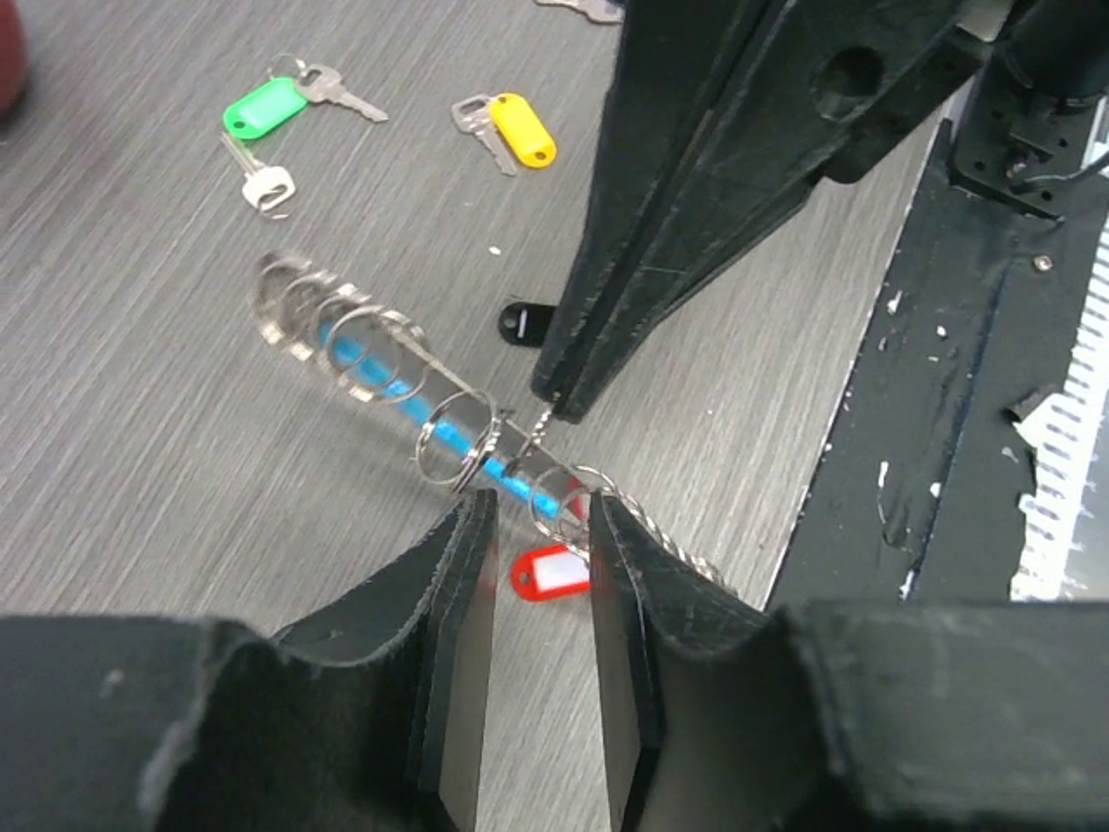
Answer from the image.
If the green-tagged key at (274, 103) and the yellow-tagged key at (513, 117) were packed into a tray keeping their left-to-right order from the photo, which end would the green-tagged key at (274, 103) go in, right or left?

left

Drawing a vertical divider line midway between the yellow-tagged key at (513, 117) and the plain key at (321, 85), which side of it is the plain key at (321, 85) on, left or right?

left

